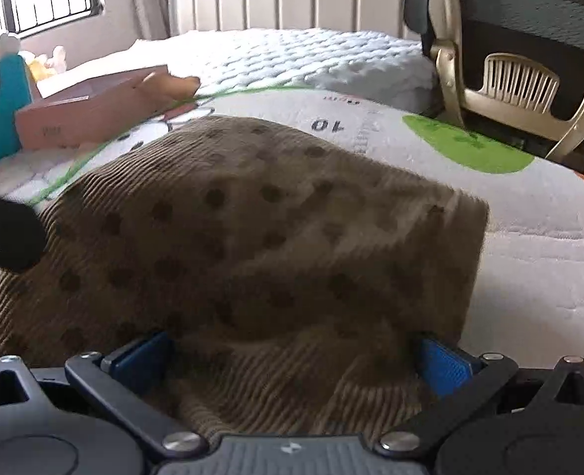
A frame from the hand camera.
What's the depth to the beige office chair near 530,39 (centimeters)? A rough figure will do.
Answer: 66 centimeters
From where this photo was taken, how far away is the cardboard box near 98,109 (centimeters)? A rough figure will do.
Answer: 42 centimeters
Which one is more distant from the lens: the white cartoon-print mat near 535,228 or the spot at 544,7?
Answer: the spot at 544,7
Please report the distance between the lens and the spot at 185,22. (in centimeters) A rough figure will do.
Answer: 172 centimeters
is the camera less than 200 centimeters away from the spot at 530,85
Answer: yep
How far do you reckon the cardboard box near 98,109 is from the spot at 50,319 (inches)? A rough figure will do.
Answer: 16 inches
